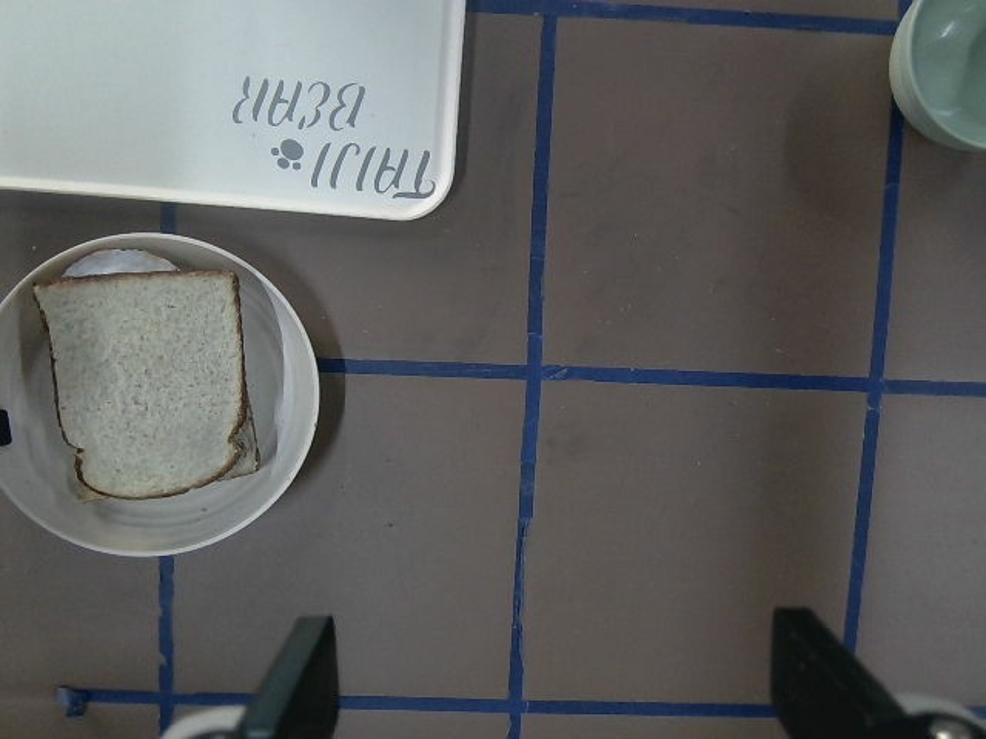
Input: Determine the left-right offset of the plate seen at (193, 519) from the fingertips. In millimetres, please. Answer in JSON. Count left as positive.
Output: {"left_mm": 211}
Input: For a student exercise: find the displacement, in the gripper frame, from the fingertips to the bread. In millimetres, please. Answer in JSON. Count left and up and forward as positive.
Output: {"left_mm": 230, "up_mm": 23, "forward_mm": 291}
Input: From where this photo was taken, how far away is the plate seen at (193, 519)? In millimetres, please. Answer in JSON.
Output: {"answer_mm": 469}
